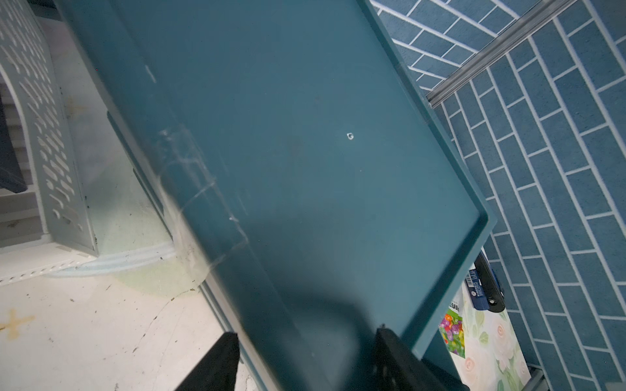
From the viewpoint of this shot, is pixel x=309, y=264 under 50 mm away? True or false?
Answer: False
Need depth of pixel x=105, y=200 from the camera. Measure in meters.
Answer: Somewhere near 0.245 m.
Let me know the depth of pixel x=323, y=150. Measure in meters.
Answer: Somewhere near 0.117 m.
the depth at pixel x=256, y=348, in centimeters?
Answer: About 7.4 cm from the camera.
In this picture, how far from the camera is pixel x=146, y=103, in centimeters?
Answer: The depth is 7.7 cm.
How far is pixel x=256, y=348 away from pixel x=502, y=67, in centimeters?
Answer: The distance is about 76.4 cm.
